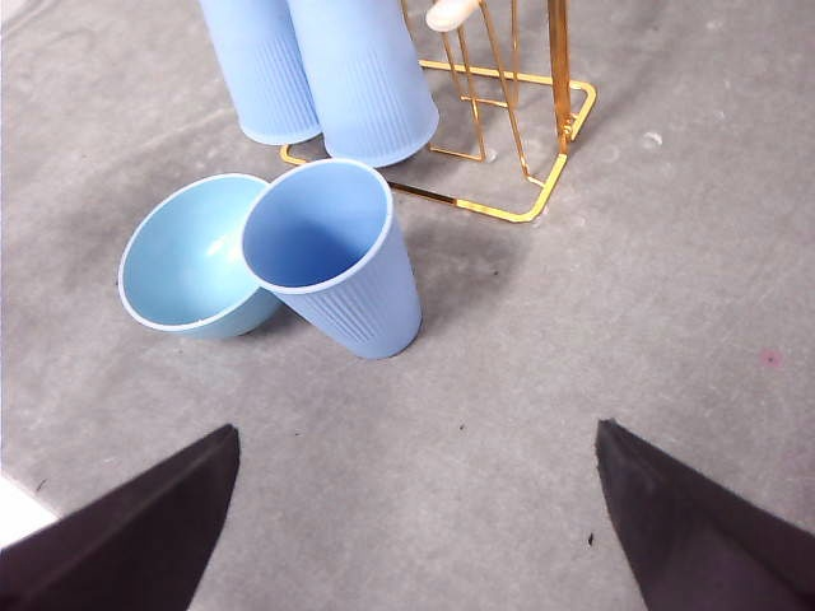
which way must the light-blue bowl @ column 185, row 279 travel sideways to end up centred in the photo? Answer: right
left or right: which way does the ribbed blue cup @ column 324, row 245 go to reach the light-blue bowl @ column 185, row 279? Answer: left
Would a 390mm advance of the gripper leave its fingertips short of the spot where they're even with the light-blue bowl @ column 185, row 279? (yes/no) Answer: no
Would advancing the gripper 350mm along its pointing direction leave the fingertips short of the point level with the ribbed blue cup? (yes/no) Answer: no
